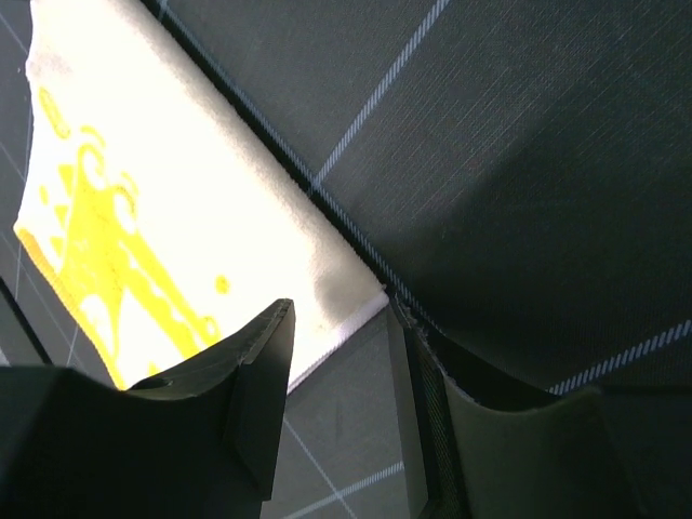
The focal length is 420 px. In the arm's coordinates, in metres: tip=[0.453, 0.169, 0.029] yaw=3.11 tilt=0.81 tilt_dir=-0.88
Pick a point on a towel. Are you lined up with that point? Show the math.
Towel: pixel (164, 226)
Where the gripper would land if lowered vertically: (356, 300)
Gap right in the picture ≈ -0.121 m
Gap up in the picture ≈ 0.010 m
Picture right, in the arm's axes = (cos(yaw), sin(yaw)) = (cos(3.11), sin(3.11)) = (-1.000, 0.032)
Picture up, in the arm's axes = (-sin(yaw), cos(yaw)) = (-0.032, -1.000)
Move = gap right × picture right + gap up × picture up = -0.121 × (-1.000, 0.032) + 0.010 × (-0.032, -1.000) = (0.121, -0.014) m
Target = tip + move = (0.453, 0.169) + (0.121, -0.014) = (0.574, 0.155) m
Length of the move = √(0.121² + (-0.014)²) = 0.122 m
Lined up (within 0.02 m)? 0.122 ≥ 0.02, so no
